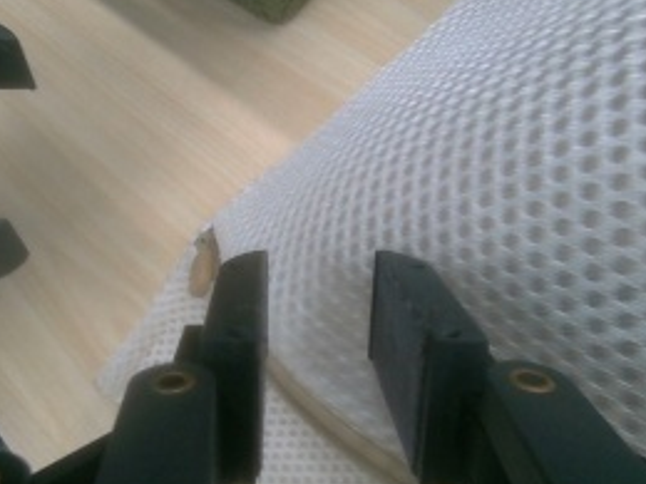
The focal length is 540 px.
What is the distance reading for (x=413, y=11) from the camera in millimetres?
220

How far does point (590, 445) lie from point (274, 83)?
19.1cm

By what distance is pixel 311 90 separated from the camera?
0.218 m

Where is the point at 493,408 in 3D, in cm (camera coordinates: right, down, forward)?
(2.1, 2.1, 6.8)

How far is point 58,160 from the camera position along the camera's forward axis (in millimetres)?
233

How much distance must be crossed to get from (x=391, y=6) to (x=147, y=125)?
11.2 cm

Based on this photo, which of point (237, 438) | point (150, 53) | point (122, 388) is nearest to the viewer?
point (237, 438)

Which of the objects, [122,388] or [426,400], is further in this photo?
[122,388]

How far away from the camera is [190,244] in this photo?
19.1 cm

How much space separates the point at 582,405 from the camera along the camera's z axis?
0.219 feet

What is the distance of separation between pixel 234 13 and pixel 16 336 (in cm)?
16.7

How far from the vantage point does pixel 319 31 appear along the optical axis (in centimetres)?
22.6

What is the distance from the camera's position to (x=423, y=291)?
0.086m

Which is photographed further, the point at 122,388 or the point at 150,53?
the point at 150,53

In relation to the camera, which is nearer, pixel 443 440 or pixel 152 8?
pixel 443 440

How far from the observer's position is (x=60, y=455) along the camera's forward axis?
0.194 meters

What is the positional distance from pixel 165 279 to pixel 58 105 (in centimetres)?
10.8

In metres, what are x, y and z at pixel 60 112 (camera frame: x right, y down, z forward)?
(-0.122, -0.060, 0.241)

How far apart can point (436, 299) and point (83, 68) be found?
22.7cm

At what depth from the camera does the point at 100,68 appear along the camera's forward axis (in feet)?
0.800

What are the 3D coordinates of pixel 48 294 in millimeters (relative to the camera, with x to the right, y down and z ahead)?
(-115, 22, 215)

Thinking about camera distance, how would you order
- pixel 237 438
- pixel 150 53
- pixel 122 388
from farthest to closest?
1. pixel 150 53
2. pixel 122 388
3. pixel 237 438

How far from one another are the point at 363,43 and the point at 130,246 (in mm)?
125
